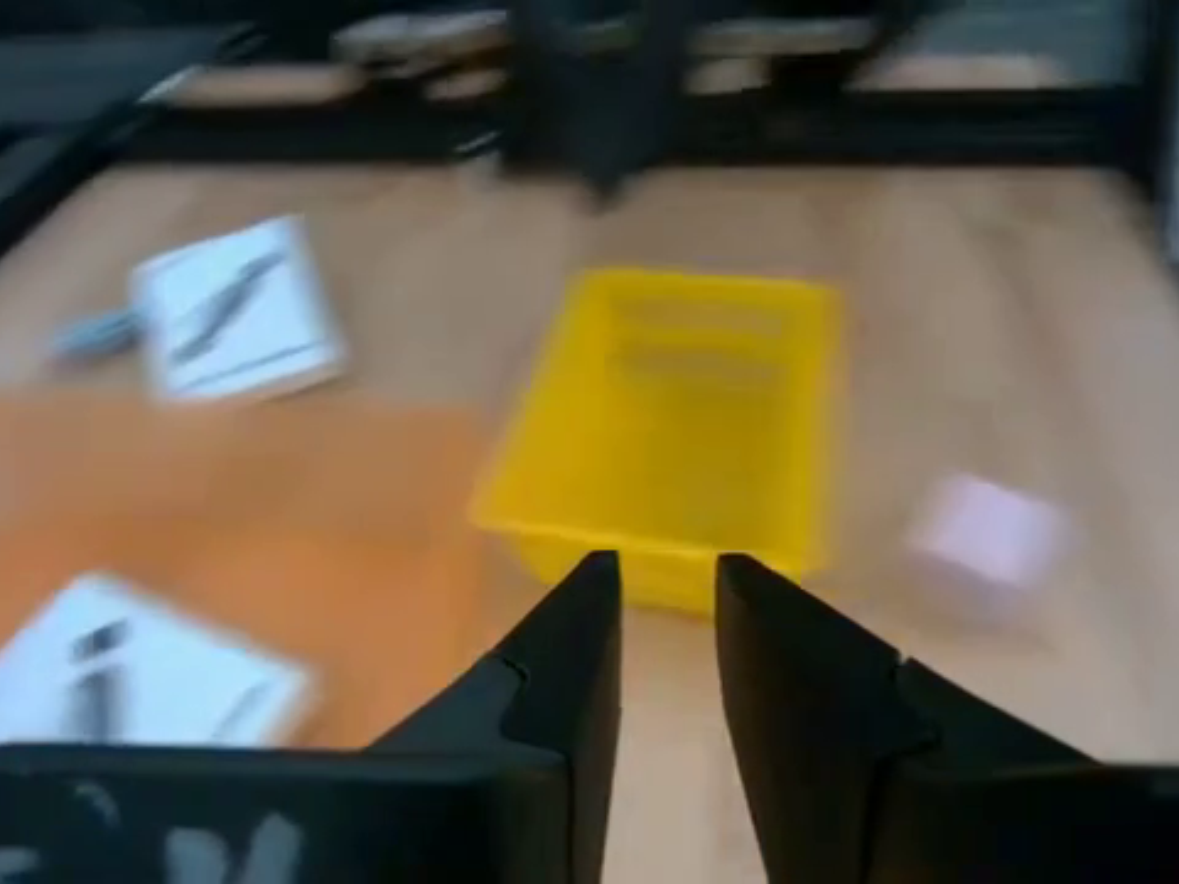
[request] Across the image, toward the yellow bin at 666,450, which way does the white card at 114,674 need to go? Left or right?
1. left
2. right
[reply] 2
[request] Which direction on screen, down or up, brings the yellow bin at 666,450 to the white card?
1. up
2. down
[reply] 2
[request] If the gripper fingers can only open to 90 mm, is the yellow bin at 666,450 narrow enough to fit between them?
1. Yes
2. No
[reply] 2
